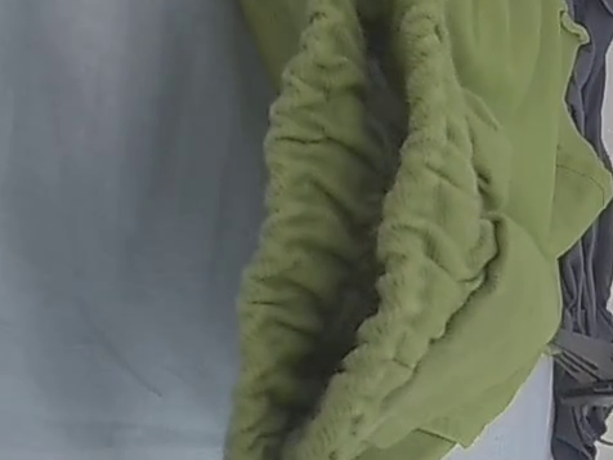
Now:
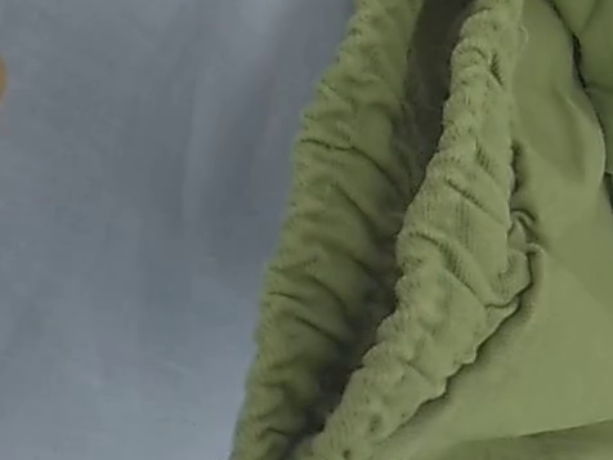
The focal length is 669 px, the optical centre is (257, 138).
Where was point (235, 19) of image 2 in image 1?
out of view
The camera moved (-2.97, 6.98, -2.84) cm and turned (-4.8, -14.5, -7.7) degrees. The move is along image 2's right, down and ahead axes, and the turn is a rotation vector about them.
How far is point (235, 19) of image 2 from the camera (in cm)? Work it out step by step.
Match in image 1: out of view, so can't triangulate
Estimated depth ≈ 13.6 cm
